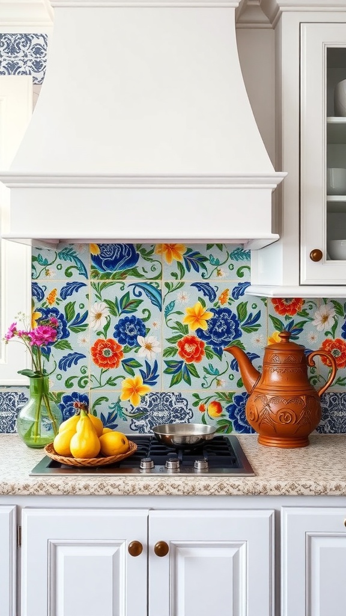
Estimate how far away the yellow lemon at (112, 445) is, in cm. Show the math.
Opposite edges: (100, 443), (129, 443)
Physical size ≈ 8.6 cm
Size in pixels = 129 - 100 = 29 px
Focal length ≈ 600 px
Distance = focal length * physical size / size in pixels = 600 * 8.6 / 29 = 177.9 cm
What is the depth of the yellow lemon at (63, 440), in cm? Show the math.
Opposite edges: (70, 428), (65, 456)
Physical size ≈ 8.5 cm
Size in pixels = sqrt((70 - 65)^2 + (456 - 428)^2) = 28 px
Distance = focal length * physical size / size in pixels = 600 * 8.5 / 28 = 182.1 cm
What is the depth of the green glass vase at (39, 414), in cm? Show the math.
Opposite edges: (44, 374), (36, 449)
Physical size ≈ 24.3 cm
Size in pixels = sqrt((44 - 36)^2 + (449 - 374)^2) = 75 px
Distance = focal length * physical size / size in pixels = 600 * 24.3 / 75 = 194.4 cm
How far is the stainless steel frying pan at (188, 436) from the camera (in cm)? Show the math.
Opposite edges: (153, 433), (215, 433)
Physical size ≈ 19.2 cm
Size in pixels = 215 - 153 = 62 px
Distance = focal length * physical size / size in pixels = 600 * 19.2 / 62 = 185.8 cm
